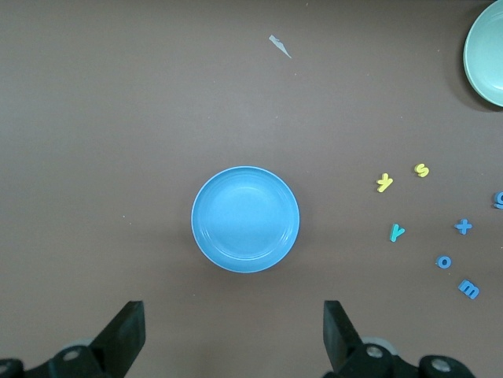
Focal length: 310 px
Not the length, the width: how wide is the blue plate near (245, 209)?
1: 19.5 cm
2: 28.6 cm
1

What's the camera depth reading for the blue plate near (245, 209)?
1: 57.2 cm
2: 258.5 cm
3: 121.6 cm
1

